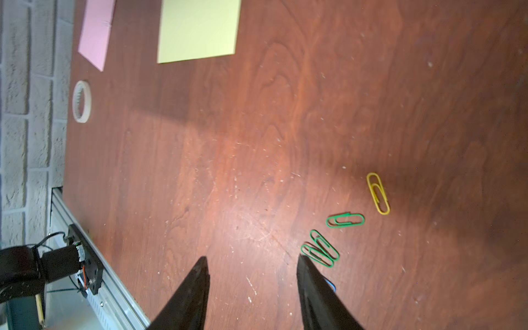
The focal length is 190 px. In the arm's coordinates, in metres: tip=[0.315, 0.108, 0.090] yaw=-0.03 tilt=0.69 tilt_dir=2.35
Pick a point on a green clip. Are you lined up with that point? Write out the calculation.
Green clip: pixel (334, 223)
Going straight down, the gripper lands at: (302, 222)
Gap right in the picture ≈ 0.027 m
Gap up in the picture ≈ 0.004 m
Picture right, in the arm's axes = (cos(yaw), sin(yaw)) = (cos(-0.03), sin(-0.03)) = (1.000, -0.030)
Picture up, in the arm's axes = (-sin(yaw), cos(yaw)) = (0.030, 1.000)
Move = gap right · picture right + gap up · picture up = 0.027 · (1.000, -0.030) + 0.004 · (0.030, 1.000) = (0.027, 0.003) m
Goal = tip + move = (0.315, 0.108) + (0.027, 0.003) = (0.342, 0.111) m
Distance to move = √(0.027² + 0.003²) = 0.027 m
Lined up (within 0.02 m)? 0.027 ≥ 0.02, so no
